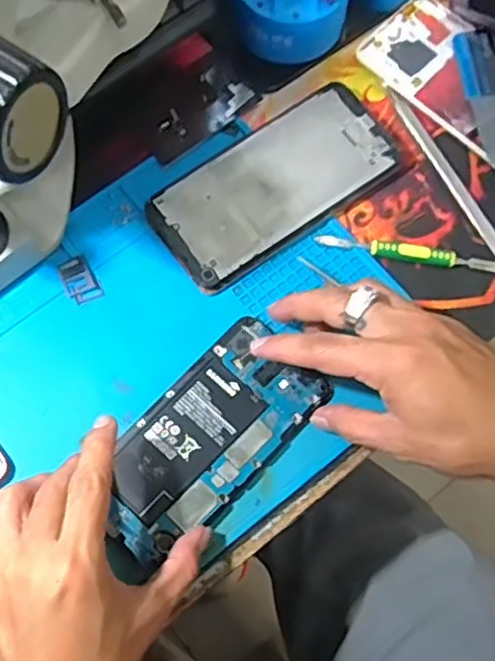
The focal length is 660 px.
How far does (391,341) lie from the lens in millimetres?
341

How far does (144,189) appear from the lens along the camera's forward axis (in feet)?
1.487

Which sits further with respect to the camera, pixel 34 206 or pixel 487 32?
pixel 487 32

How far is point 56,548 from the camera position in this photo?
29.3 cm

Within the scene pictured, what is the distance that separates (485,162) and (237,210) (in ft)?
0.560

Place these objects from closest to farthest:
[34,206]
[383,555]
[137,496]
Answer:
[137,496] < [34,206] < [383,555]

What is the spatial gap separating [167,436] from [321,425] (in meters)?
0.091

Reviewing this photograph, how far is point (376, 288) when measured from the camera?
1.229 feet

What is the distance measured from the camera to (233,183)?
0.449m

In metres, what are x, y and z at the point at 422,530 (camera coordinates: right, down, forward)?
(0.137, 0.158, 0.510)

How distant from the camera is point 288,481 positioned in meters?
0.389

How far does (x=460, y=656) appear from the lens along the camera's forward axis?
1.417ft

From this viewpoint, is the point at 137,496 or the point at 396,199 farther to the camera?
the point at 396,199

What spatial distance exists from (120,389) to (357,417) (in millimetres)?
144

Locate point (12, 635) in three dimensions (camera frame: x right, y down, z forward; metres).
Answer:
(-0.108, 0.140, 0.281)

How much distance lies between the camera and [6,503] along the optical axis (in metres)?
0.322

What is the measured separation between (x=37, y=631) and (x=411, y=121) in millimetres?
400

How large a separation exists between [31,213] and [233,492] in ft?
0.708

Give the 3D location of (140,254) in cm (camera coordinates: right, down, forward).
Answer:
(-7.0, -4.6, 43.8)

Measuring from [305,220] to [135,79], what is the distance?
0.155m

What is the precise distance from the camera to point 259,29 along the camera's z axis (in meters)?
0.479

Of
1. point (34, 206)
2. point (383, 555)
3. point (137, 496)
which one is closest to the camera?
point (137, 496)

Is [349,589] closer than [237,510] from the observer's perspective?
No
